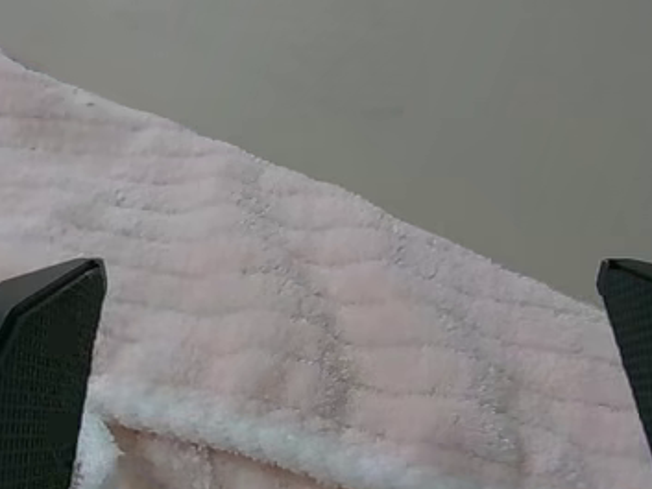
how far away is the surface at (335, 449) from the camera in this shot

15.4 cm

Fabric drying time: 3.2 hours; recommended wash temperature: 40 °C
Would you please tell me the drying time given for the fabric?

3.2 hours

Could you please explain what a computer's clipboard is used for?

It temporarily holds copied or cut data so that it can be pasted elsewhere.

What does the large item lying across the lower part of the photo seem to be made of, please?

Soft, fluffy fabric

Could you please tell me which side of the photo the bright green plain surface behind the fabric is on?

It's grey, not green; at the top right.

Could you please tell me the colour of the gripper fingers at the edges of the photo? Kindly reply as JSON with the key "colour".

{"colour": "black"}

